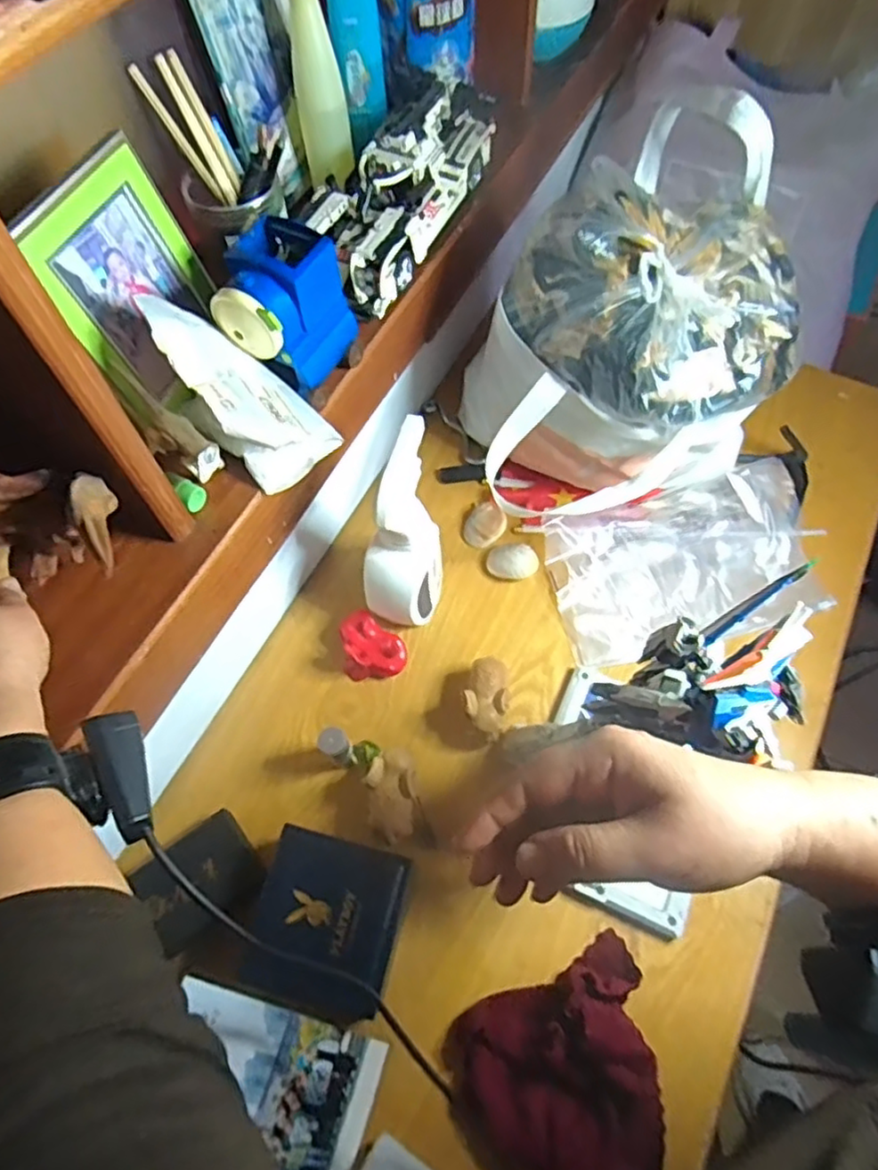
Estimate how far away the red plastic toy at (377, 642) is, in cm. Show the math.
Opposite edges: (364, 610), (364, 679)
True size: about 6.9 cm
Size in pixels = 679 - 610 = 69 px
Focal length: about 670 px
Depth = focal length * true size / size in pixels = 670 * 6.9 / 69 = 67.0 cm
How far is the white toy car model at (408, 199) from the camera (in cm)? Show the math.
Opposite edges: (492, 103), (345, 294)
True size: about 22.1 cm
Size in pixels = sqrt((492 - 345)^2 + (294 - 103)^2) = 241 px
Depth = focal length * true size / size in pixels = 670 * 22.1 / 241 = 61.4 cm
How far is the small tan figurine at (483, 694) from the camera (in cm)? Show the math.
Opposite edges: (489, 656), (489, 741)
True size: about 8.1 cm
Size in pixels = 741 - 656 = 85 px
Depth = focal length * true size / size in pixels = 670 * 8.1 / 85 = 63.8 cm
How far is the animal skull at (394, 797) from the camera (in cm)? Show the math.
Opposite edges: (383, 750), (398, 843)
True size: about 8.5 cm
Size in pixels = sqrt((398 - 383)^2 + (843 - 750)^2) = 94 px
Depth = focal length * true size / size in pixels = 670 * 8.5 / 94 = 60.6 cm
